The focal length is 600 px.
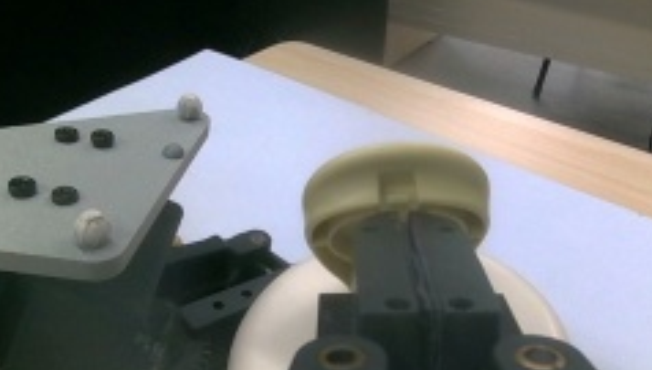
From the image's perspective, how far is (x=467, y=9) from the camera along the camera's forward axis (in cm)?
153.9

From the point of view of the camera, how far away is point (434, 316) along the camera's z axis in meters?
0.076

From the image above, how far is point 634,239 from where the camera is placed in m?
0.313

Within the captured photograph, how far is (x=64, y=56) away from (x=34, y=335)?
755 mm

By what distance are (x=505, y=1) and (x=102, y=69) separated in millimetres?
1017

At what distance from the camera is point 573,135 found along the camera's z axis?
0.441 m

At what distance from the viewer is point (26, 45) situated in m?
0.747

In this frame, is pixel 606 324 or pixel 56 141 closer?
pixel 56 141

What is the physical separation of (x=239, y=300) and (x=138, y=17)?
75.7 centimetres

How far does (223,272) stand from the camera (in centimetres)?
18.8

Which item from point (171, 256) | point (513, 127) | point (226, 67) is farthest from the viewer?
point (226, 67)

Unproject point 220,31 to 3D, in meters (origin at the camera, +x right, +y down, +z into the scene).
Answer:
(-0.163, -0.238, 0.954)

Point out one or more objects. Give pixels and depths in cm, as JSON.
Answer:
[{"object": "yellow knob", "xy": [393, 198], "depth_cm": 10.5}]

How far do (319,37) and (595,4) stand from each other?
2.152ft

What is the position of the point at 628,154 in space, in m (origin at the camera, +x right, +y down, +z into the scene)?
(0.216, -0.021, 0.416)

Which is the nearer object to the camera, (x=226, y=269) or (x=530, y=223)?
(x=226, y=269)

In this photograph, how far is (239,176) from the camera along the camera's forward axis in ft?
1.269

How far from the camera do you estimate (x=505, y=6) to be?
4.827ft
